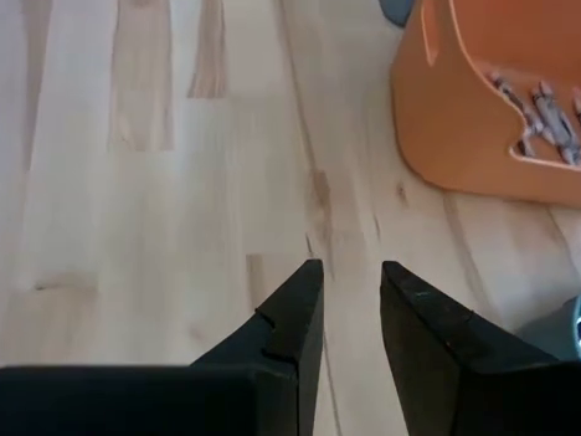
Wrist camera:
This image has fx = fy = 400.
which one closer to camera, the spot at (274, 249) or the spot at (374, 83)?
The spot at (274, 249)
How far is it from the spot at (240, 292) over to the spot at (30, 206)?
137 mm
Checking: how far is the spot at (324, 167) from my camera right now?
312 mm
